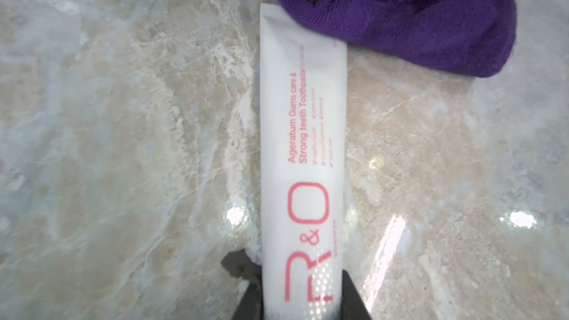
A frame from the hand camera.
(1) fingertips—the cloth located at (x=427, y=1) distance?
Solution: about 14.1 cm
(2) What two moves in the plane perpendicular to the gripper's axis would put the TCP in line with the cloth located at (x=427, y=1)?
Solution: right: 6.6 cm / up: 9.3 cm
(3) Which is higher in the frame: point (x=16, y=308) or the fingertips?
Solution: the fingertips
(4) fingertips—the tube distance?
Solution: about 4.8 cm
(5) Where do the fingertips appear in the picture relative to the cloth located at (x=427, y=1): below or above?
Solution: below
